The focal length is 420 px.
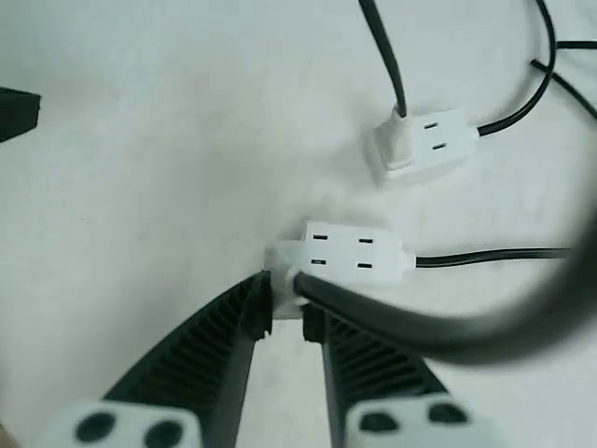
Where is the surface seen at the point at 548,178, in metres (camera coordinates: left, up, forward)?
(-0.127, 0.024, 0.223)

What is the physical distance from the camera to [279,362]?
208 mm

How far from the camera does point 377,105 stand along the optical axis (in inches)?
9.40

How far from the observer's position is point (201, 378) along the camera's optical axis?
0.287 ft

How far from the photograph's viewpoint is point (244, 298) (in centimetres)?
12.1

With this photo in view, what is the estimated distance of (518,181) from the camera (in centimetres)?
22.4

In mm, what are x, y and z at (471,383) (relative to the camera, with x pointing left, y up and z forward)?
(-78, -76, 202)

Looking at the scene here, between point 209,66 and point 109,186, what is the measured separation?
0.090m

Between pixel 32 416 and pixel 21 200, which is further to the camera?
pixel 21 200

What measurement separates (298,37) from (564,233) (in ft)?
0.601

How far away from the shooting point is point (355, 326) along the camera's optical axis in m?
0.105

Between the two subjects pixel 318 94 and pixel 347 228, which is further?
pixel 318 94

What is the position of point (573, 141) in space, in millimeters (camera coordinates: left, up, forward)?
(-143, 45, 227)

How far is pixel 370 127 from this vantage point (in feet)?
0.774

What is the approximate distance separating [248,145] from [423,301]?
126 millimetres

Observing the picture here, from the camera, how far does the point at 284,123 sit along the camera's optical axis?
23.9 cm

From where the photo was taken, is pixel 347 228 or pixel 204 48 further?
pixel 204 48

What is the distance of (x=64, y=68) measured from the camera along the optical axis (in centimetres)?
25.5

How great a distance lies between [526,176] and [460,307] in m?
0.079

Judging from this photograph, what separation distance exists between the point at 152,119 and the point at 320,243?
0.405 feet

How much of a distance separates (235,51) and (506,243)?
0.187 meters
